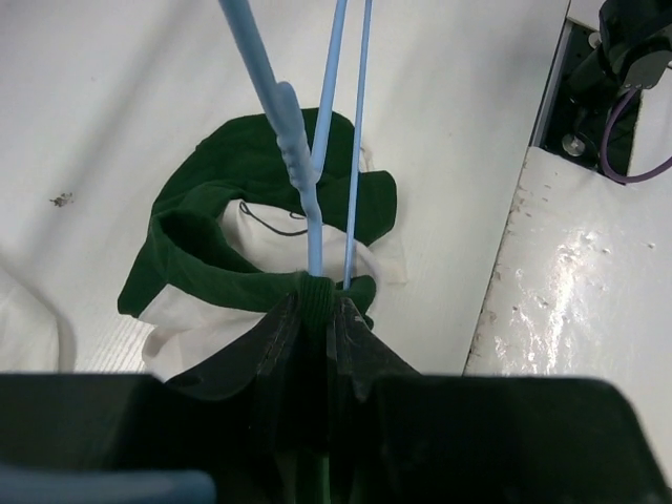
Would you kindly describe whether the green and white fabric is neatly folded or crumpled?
It is crumpled in a loose heap.
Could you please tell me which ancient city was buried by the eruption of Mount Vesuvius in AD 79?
Pompeii was buried by that eruption, along with nearby towns such as Herculaneum.
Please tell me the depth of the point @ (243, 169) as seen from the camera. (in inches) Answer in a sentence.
In camera coordinates, the point @ (243, 169) has a depth of 15.2 inches.
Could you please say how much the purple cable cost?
Sorry, the photo can't show that.
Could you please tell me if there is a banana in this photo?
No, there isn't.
